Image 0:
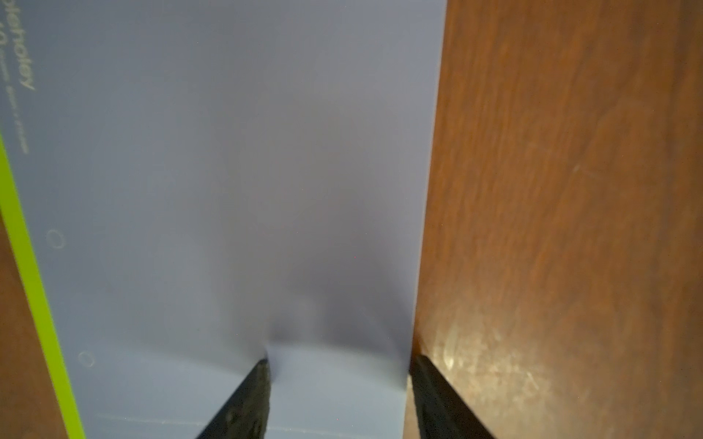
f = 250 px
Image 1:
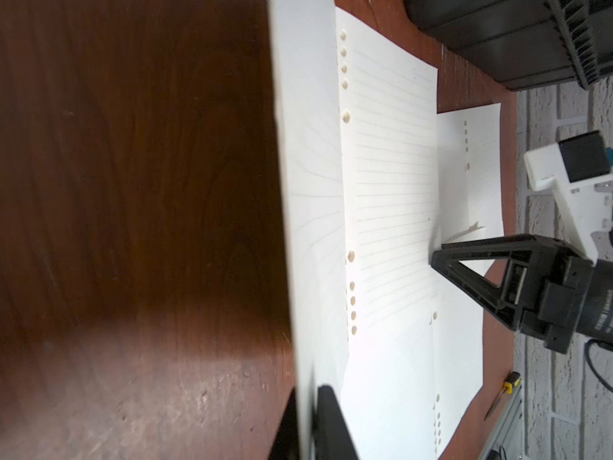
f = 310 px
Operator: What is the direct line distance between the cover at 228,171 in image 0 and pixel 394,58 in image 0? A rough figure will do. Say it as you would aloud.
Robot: Sixty-four millimetres
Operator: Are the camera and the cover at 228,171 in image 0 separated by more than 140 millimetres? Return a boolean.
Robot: False
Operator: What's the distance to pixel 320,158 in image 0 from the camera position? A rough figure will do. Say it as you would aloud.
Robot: Eighty-three millimetres
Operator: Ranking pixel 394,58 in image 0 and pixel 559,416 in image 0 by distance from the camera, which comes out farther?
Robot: Pixel 559,416 in image 0
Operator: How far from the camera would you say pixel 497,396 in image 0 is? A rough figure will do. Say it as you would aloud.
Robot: One hundred one millimetres
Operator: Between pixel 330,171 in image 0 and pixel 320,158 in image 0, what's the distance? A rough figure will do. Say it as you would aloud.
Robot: Five millimetres
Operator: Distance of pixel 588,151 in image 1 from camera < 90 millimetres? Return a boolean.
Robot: False
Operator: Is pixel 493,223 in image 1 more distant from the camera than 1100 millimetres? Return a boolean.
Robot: False
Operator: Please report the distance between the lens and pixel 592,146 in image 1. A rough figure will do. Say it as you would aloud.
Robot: Two hundred eighteen millimetres
